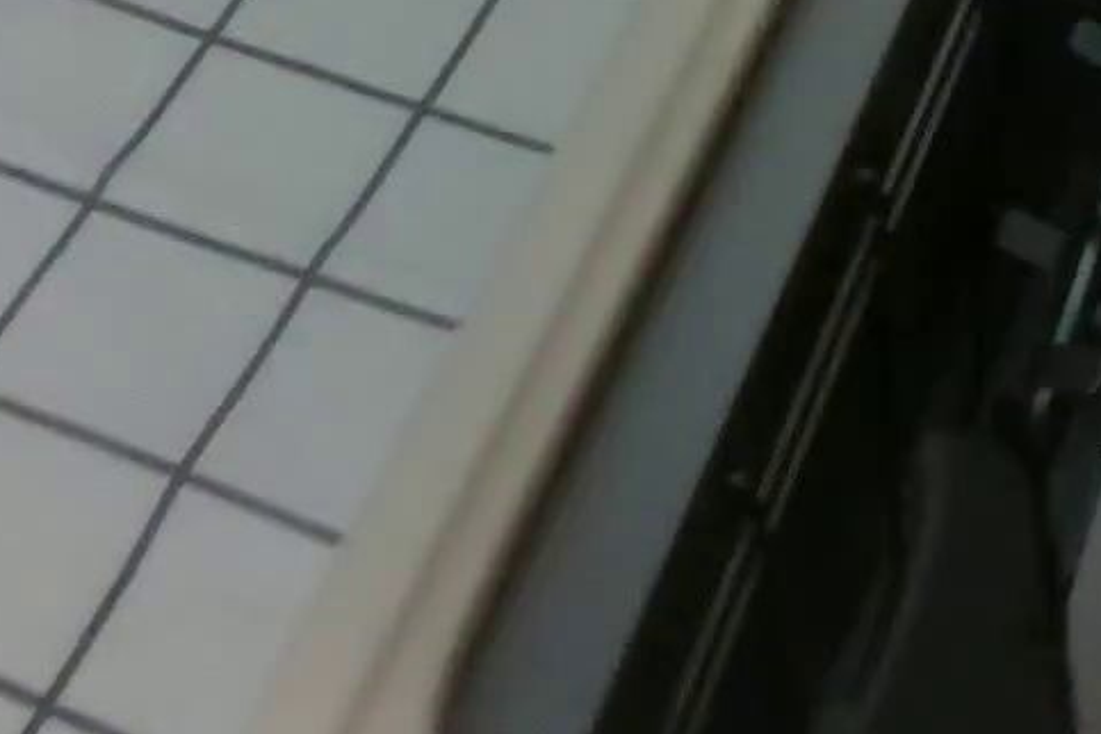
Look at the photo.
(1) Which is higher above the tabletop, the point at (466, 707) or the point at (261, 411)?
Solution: point at (466, 707)
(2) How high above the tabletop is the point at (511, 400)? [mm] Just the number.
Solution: 160
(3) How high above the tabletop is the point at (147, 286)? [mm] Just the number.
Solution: 0
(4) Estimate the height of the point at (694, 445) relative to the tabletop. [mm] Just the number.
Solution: 155
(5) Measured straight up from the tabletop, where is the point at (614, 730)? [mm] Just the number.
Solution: 154
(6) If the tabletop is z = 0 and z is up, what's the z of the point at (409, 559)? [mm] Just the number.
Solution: 160
